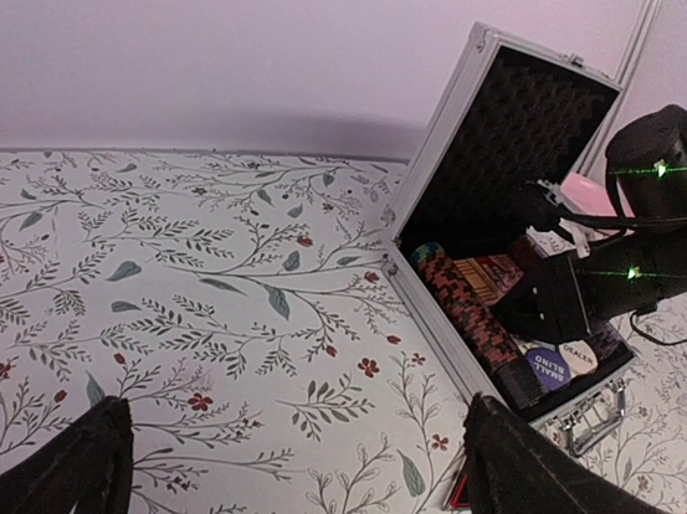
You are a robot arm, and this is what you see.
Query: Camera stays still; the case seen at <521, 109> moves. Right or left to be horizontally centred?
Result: left
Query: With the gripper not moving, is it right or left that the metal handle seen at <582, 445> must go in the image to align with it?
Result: left
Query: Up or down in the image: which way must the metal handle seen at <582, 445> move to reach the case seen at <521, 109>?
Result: up
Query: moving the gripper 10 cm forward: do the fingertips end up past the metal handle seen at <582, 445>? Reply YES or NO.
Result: YES.
